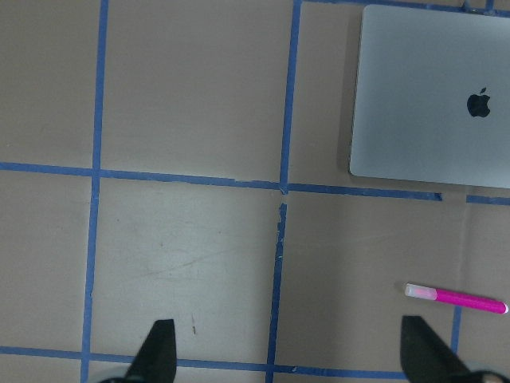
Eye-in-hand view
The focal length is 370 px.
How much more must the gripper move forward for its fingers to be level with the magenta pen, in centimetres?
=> Approximately 30 centimetres.
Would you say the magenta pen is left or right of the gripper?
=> The magenta pen? right.
